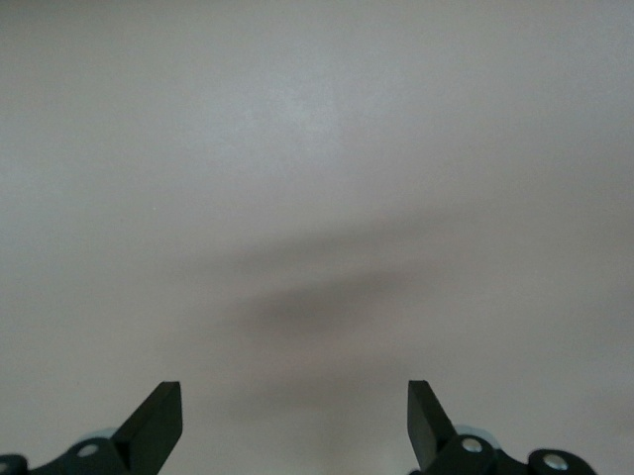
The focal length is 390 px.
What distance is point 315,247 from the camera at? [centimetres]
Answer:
53.9 cm
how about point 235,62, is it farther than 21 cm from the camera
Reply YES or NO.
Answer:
YES
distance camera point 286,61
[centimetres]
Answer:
48.9 cm
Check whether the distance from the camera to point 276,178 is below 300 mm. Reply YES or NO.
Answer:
NO
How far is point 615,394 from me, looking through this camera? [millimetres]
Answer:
598 mm
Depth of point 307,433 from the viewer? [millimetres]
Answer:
598 mm
